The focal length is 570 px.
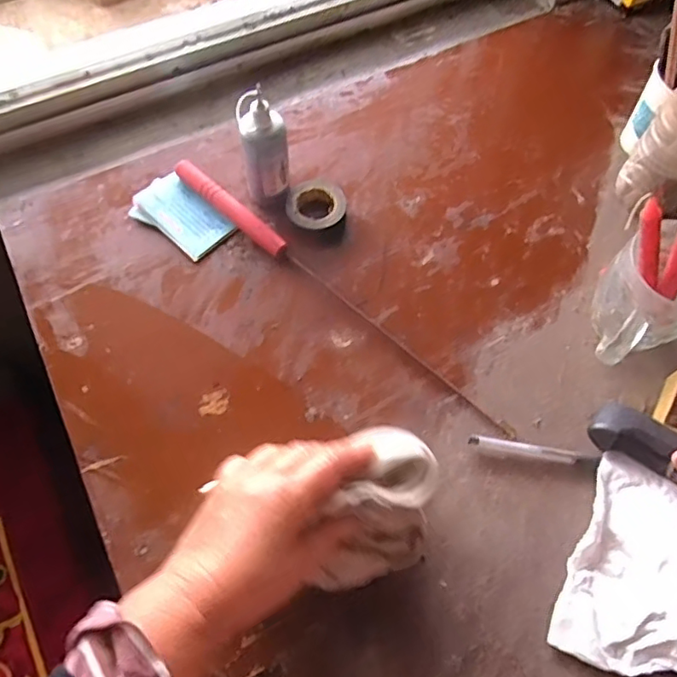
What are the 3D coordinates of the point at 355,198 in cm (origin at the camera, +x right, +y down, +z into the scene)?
(1.6, -13.8, 55.7)

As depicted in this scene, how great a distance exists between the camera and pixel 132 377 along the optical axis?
47.2 cm

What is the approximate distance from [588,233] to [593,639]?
350 millimetres

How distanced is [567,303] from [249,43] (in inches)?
17.86

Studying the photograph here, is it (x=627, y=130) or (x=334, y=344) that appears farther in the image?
(x=627, y=130)

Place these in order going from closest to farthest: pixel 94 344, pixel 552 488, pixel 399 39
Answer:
pixel 552 488 → pixel 94 344 → pixel 399 39

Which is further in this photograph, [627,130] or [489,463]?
[627,130]

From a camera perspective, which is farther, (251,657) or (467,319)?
(467,319)

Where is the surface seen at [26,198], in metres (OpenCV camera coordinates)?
(-0.307, -0.138, 0.556)

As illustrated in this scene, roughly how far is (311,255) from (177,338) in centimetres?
14.0

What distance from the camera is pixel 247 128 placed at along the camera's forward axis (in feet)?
1.545

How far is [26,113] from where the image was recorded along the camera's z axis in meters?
0.594

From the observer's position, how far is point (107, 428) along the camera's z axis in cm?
45.3

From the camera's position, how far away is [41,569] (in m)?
0.616

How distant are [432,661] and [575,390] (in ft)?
0.786

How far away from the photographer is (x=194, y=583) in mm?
294

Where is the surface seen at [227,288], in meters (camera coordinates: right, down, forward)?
(-0.100, -0.045, 0.510)

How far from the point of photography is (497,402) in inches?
18.42

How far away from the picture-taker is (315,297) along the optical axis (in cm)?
50.4

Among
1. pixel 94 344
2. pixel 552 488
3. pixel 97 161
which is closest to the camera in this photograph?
pixel 552 488

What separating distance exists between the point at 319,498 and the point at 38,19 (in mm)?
2516

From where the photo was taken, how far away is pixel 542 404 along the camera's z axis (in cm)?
47.0

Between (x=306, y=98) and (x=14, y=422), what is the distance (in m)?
0.503
